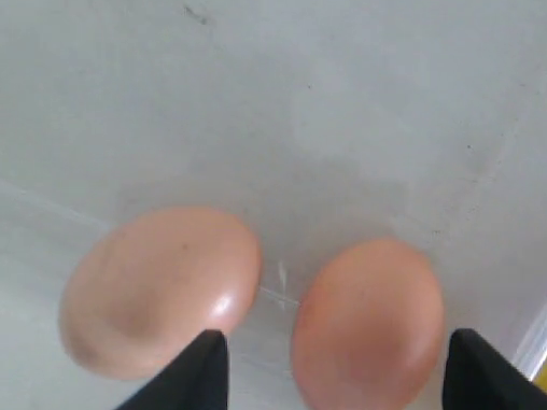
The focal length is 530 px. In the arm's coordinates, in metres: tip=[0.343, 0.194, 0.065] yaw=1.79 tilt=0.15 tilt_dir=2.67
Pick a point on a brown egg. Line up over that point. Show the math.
Brown egg: pixel (173, 274)
Where the gripper would land: (332, 331)
Gap right in the picture ≈ -0.039 m
Gap up in the picture ≈ 0.016 m
Picture right, in the arm's axes = (cos(yaw), sin(yaw)) = (cos(1.79), sin(1.79)) = (-0.217, 0.976)
Picture up, in the arm's axes = (-sin(yaw), cos(yaw)) = (-0.976, -0.217)
Move = gap right * picture right + gap up * picture up = -0.039 * (-0.217, 0.976) + 0.016 * (-0.976, -0.217) = (-0.007, -0.042) m
Goal = tip + move = (0.343, 0.194) + (-0.007, -0.042) = (0.336, 0.152) m
Length of the move = sqrt((-0.007)^2 + (-0.042)^2) = 0.043 m
Lined up before moving (within 0.02 m)? 0.043 >= 0.02, so no
